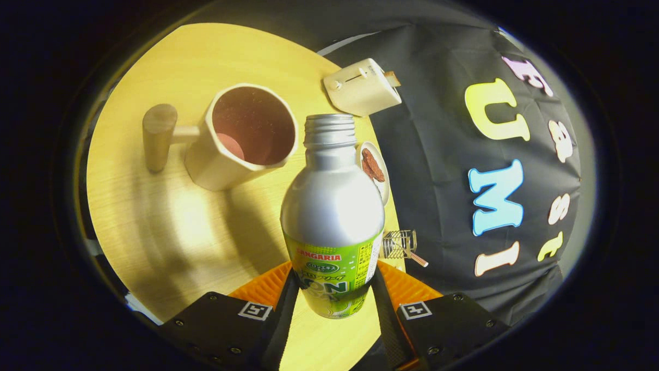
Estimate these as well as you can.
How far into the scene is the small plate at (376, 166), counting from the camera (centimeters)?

48.5

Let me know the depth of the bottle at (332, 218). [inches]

3.1

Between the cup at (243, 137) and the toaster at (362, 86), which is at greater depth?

toaster

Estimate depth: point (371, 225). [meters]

0.085

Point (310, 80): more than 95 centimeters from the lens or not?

nope

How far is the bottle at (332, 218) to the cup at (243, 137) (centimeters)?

17.9

